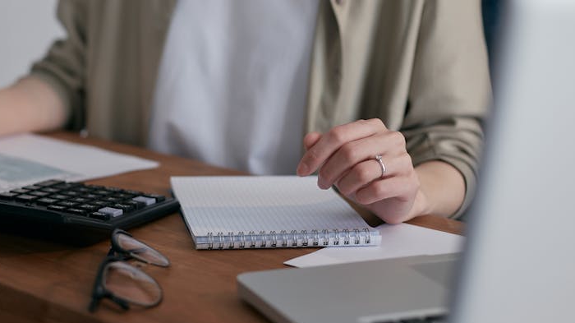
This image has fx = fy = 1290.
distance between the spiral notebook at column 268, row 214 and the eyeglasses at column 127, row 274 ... 0.176 m
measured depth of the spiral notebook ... 1.027 m
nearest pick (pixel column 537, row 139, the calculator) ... pixel column 537, row 139
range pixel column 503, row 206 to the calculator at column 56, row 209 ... 0.406 m
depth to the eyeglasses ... 0.895 m
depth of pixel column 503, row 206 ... 0.649 m
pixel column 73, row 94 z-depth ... 1.524 m
